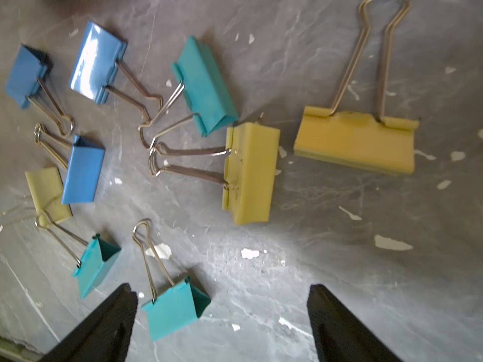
As the camera sees it, are both 'the gripper isn't left of the yellow binder clip near column 357, row 139' and 'the yellow binder clip near column 357, row 139 isn't right of the gripper' true? -> no
Which direction, left or right as seen in the image, should the yellow binder clip near column 357, row 139 be nudged to get it farther from the teal clip near column 174, row 309? -> right
Which has less clearance from the photo's bottom edge, the yellow binder clip near column 357, row 139 or the teal clip near column 174, row 309? -> the teal clip
Would the camera flash's light be weaker by the time it reached the teal clip near column 174, row 309 than at the yellow binder clip near column 357, row 139? -> yes
